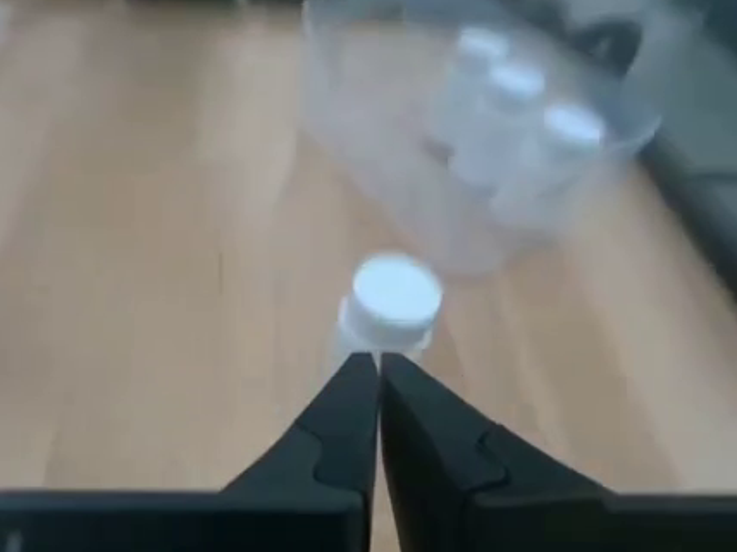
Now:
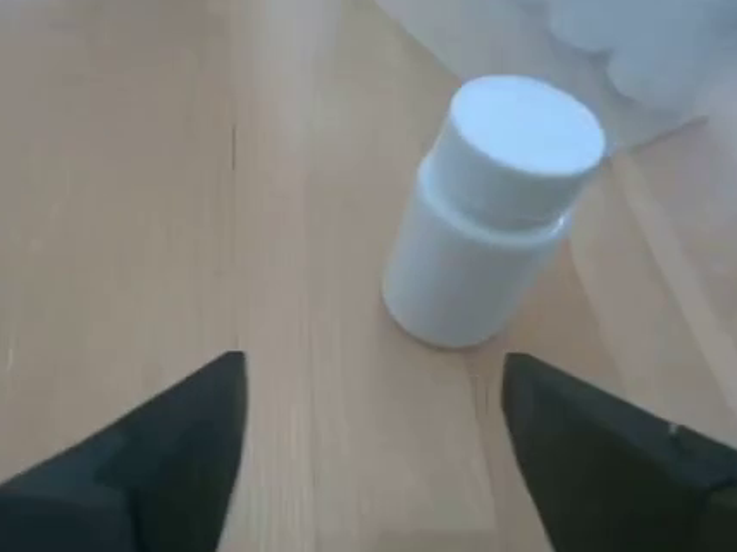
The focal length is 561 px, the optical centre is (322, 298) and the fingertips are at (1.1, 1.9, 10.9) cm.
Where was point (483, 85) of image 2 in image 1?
[375, 267]
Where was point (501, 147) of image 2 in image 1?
[382, 306]
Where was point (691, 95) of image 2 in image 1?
[545, 222]
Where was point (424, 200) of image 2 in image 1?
[342, 329]
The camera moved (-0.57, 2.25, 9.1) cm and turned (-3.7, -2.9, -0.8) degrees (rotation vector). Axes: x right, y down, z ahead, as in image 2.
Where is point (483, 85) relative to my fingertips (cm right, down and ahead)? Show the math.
Same point in image 1: (375, 267)
Lens distortion: small
With the camera's turn undone = (375, 267) rotated by (3.7, 2.9, 0.8) degrees = (405, 231)
Disparity in y = 231 - 85 = 146 px
Pixels from centre = 231 - 298 = -67 px
Depth = (focal length * move down - pixels from centre * move ahead) / disparity = (561 * 2.25 - (-67) * 9.1) / 146 = (1262.25 - (-609.7)) / 146 = 1871.95 / 146 = 12.8 cm
Right of the camera = (x - centre x) * depth / focal length = (483 - 322) * 12.8 / 561 = 3.7 cm
Down from the camera = (y - centre y) * depth / focal length = (85 - 298) * 12.8 / 561 = -4.9 cm
From the fingertips = (right, down, depth) - fingertips = (3.7, -4.9, 12.8) - (1.1, 1.9, 10.9) = (2.6, -6.8, 1.9) cm
Would the fingertips close on that exact spot? no
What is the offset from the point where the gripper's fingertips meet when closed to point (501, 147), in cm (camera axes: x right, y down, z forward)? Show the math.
Same point in image 1: (382, 306)
Lens distortion: small
With the camera's turn undone = (382, 306) rotated by (3.7, 2.9, 0.8) degrees = (411, 271)
Disparity in y = 271 - 147 = 124 px
Pixels from centre = 271 - 298 = -27 px
Depth = (focal length * move down - pixels from centre * move ahead) / disparity = (561 * 2.25 - (-27) * 9.1) / 124 = (1262.25 - (-245.7)) / 124 = 1507.95 / 124 = 12.2 cm
Right of the camera = (x - centre x) * depth / focal length = (501 - 322) * 12.2 / 561 = 3.9 cm
Down from the camera = (y - centre y) * depth / focal length = (147 - 298) * 12.2 / 561 = -3.3 cm
From the fingertips = (right, down, depth) - fingertips = (3.9, -3.3, 12.2) - (1.1, 1.9, 10.9) = (2.8, -5.2, 1.3) cm
Would the fingertips close on that exact spot? no
